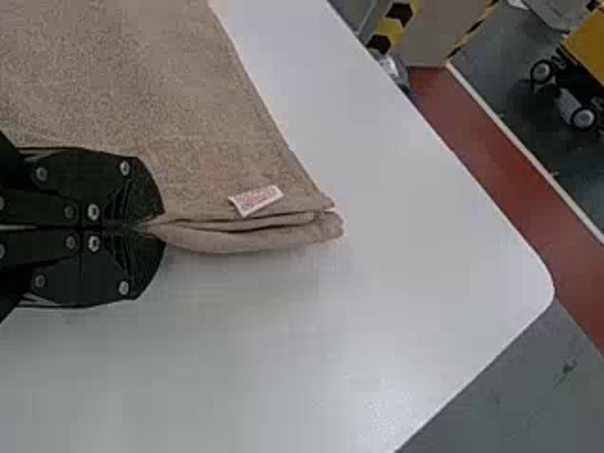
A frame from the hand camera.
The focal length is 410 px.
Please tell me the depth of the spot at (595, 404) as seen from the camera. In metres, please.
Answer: About 1.569 metres
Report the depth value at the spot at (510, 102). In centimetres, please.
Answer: About 300.1 centimetres
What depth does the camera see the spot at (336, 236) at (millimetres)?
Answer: About 265 millimetres
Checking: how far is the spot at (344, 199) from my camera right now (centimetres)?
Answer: About 30.8 centimetres
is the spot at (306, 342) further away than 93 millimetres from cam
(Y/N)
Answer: Y
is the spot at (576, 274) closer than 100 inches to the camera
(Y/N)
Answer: Y
